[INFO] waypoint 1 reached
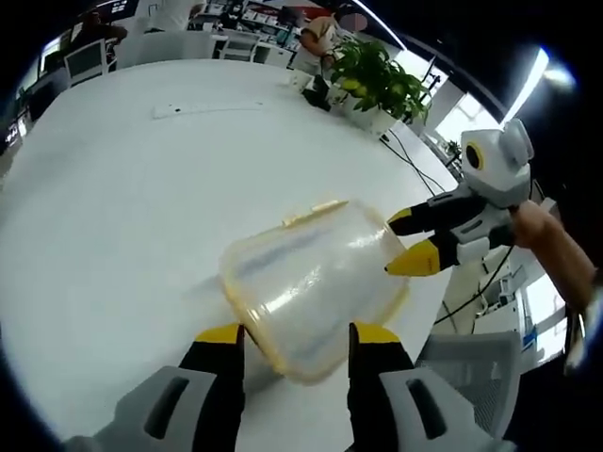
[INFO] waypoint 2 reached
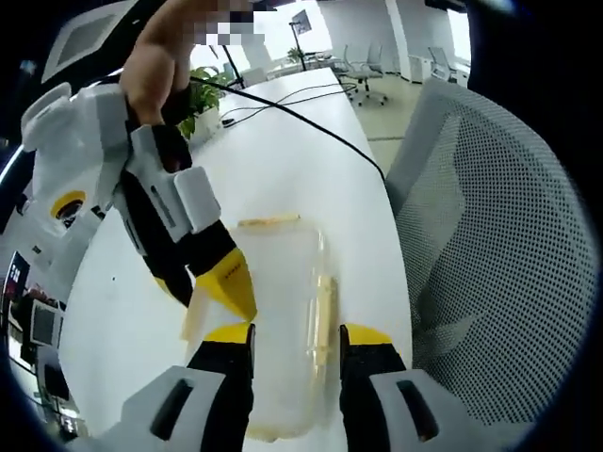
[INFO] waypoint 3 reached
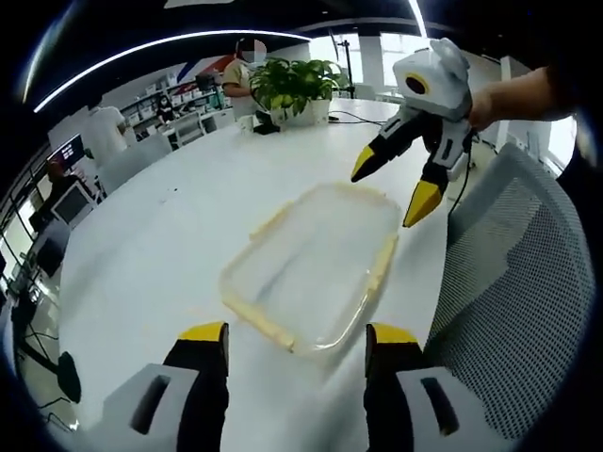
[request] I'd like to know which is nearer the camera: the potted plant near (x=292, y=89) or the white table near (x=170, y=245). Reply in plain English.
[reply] The white table is closest.
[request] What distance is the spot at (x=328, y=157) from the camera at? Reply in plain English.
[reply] Maybe 46.1 cm.
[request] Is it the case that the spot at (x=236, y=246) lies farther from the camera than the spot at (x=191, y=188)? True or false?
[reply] False
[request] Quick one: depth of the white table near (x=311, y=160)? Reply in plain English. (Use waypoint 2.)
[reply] 35.5 cm or so.
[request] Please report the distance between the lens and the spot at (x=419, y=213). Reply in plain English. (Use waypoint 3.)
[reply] The spot at (x=419, y=213) sits about 15.7 cm away.
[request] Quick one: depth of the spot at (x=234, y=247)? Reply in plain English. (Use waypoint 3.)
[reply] I'd estimate 27.0 cm.
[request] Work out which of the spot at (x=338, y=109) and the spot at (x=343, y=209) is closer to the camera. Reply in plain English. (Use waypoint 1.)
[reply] the spot at (x=343, y=209)
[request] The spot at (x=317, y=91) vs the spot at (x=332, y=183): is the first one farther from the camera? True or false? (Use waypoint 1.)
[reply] True
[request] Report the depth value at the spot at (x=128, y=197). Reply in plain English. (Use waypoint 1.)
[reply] Close to 16.8 cm.
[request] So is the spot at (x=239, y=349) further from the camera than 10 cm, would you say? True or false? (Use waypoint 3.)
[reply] True
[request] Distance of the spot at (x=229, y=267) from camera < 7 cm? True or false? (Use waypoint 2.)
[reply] False
